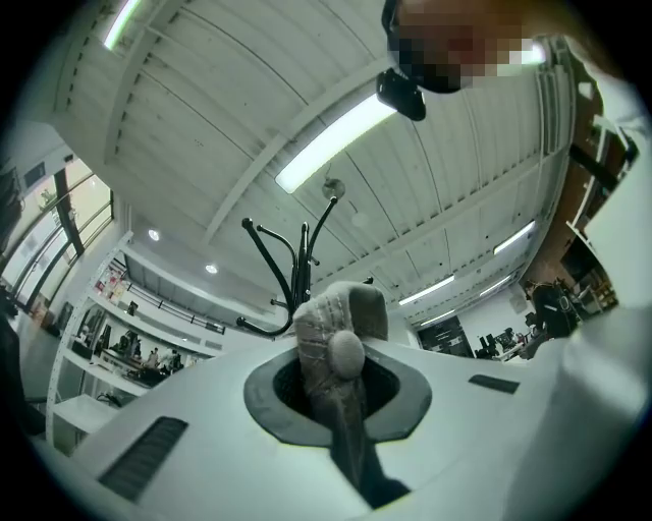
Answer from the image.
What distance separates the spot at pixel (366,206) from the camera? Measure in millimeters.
1676 mm.
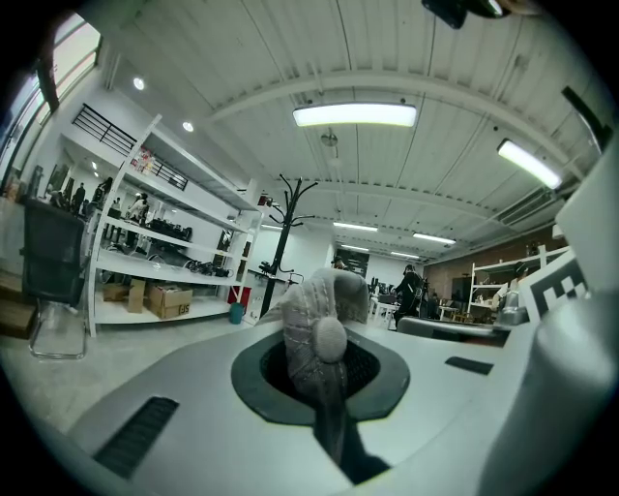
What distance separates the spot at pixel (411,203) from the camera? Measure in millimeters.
2546 mm.
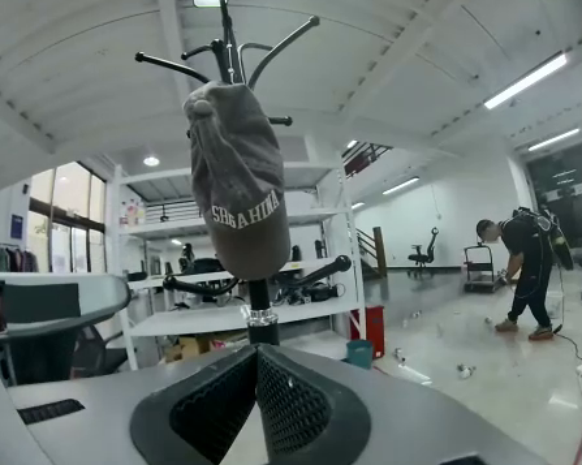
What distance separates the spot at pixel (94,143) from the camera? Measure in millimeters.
1552 mm.
